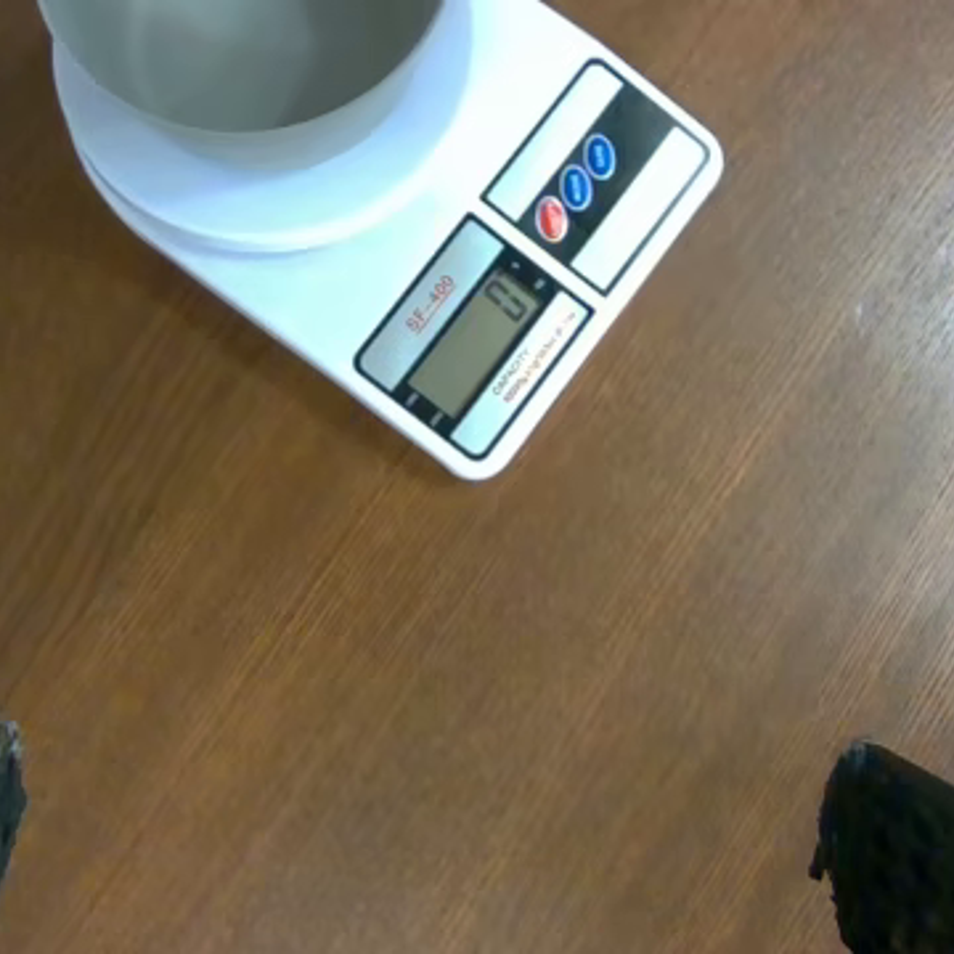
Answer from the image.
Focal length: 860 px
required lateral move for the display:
Right.
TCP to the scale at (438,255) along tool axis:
23 cm.
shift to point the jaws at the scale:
0 cm right, 1 cm up.
